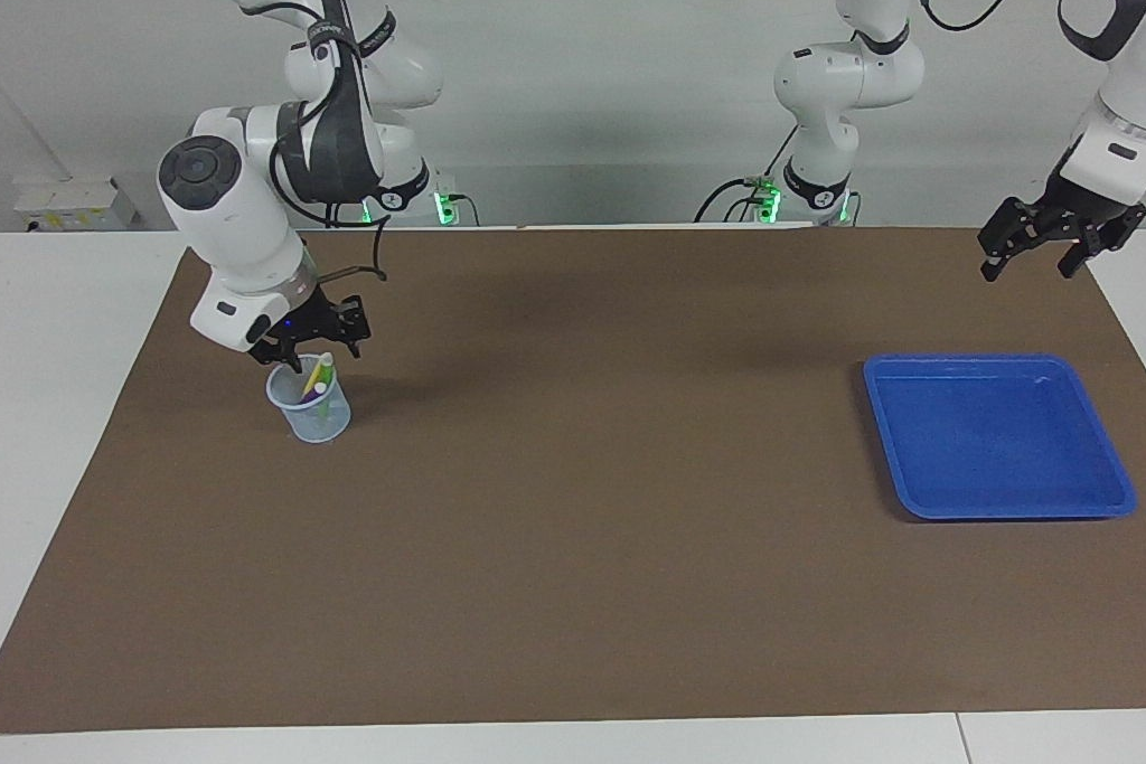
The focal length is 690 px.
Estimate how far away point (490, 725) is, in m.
0.778
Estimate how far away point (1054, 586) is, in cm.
88.2
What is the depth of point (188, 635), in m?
0.831
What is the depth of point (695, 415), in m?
1.023
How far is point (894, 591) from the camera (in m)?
0.876
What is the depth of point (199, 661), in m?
0.815
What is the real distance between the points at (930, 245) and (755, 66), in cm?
72.0
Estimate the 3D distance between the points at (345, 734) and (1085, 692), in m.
0.859
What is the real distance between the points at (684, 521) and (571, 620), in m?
0.196
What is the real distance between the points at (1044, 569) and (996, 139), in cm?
141.3
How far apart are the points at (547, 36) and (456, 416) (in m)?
1.024
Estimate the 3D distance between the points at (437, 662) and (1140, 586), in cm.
89.7
